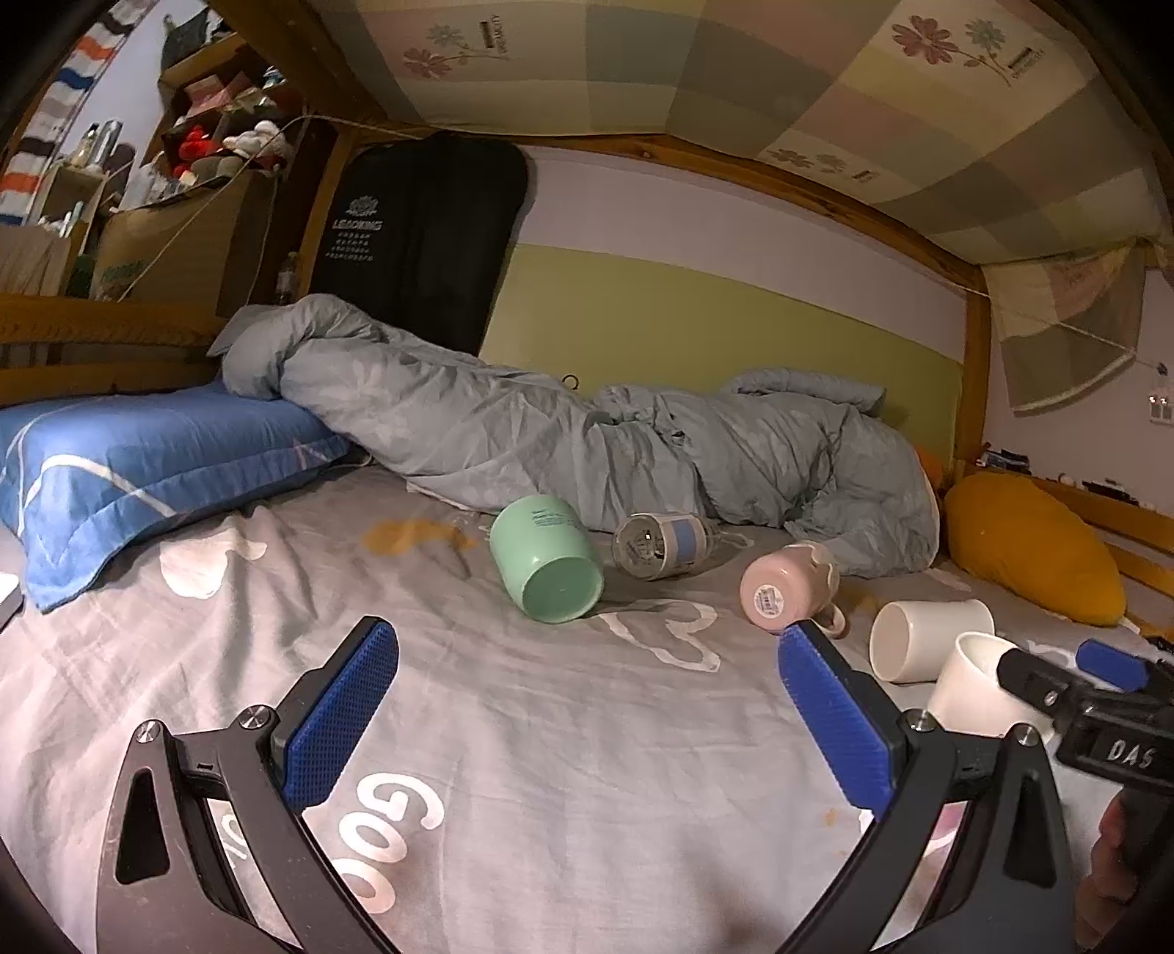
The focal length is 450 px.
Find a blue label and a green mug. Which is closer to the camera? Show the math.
Blue label: pixel (687, 539), depth ≈ 51.9 cm
Green mug: pixel (547, 558), depth ≈ 34.8 cm
Depths: 34.8 < 51.9
Closer: green mug
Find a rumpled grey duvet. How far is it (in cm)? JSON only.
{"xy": [588, 441], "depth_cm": 65.6}
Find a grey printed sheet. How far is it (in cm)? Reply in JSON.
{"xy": [558, 742], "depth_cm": 21.3}
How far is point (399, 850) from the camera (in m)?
0.120
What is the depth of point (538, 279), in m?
1.015
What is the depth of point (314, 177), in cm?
84.4
